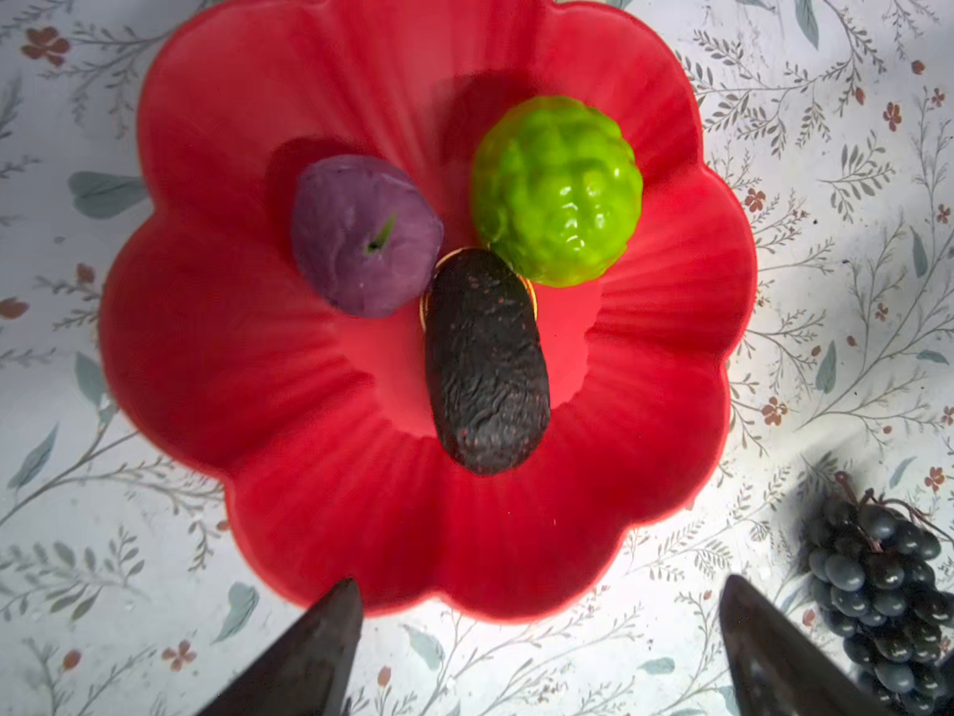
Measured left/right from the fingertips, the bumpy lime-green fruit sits 8 mm right.
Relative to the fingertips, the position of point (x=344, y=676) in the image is lower.
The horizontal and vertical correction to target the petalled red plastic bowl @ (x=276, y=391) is 107 mm left and 2 mm up.
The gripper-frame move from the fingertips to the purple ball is 59 mm left, 64 mm up and 88 mm forward.
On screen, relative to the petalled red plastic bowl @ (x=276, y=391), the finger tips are lower.
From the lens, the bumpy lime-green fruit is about 147 mm away.
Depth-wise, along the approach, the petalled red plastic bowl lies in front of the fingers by 88 mm.
